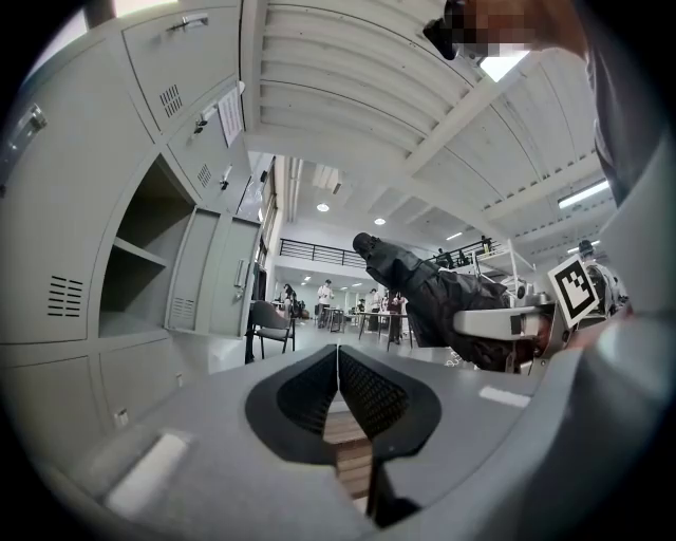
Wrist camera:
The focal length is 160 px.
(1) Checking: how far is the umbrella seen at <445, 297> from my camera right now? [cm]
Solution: Maybe 16.2 cm.
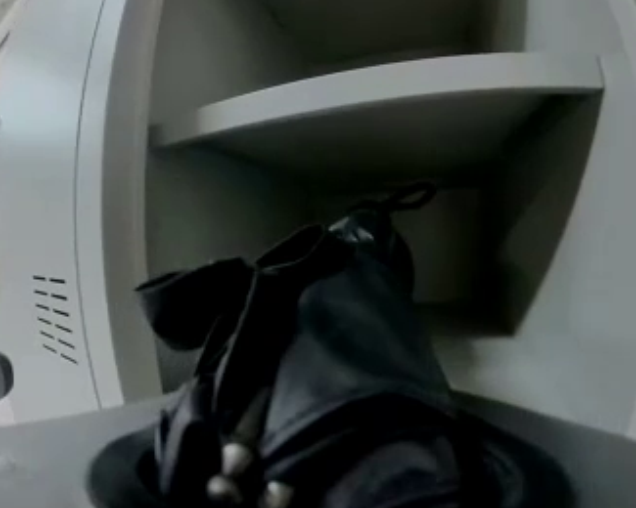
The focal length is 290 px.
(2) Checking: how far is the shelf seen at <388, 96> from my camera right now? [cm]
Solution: Maybe 14.2 cm.
